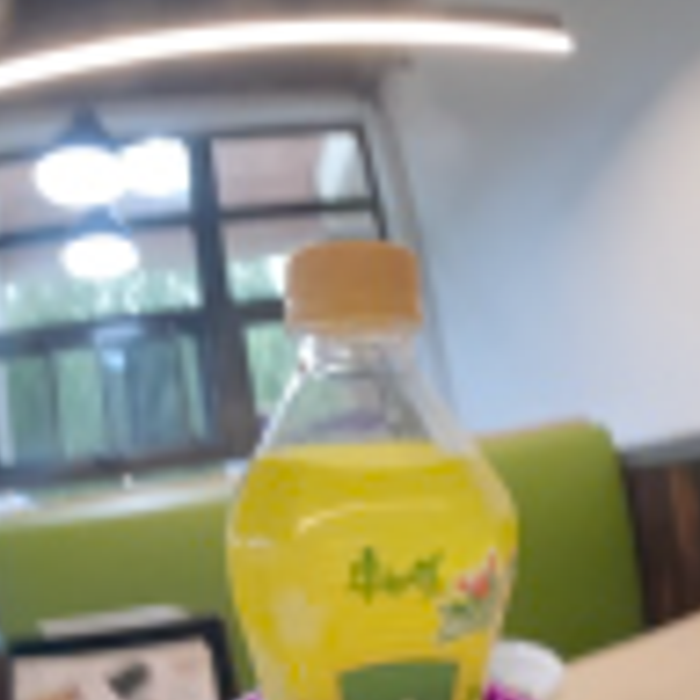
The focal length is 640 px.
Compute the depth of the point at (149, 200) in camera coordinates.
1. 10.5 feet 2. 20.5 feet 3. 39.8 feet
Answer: 1
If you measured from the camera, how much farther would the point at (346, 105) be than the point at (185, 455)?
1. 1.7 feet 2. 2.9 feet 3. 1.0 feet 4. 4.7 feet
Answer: 1
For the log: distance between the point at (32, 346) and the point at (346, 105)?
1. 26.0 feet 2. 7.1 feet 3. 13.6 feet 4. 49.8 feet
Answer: 2
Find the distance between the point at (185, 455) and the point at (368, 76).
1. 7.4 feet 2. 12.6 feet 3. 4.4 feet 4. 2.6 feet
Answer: 1
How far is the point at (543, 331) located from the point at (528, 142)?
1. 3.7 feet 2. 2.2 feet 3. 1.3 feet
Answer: 2
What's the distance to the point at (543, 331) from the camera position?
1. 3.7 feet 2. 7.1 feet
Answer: 2
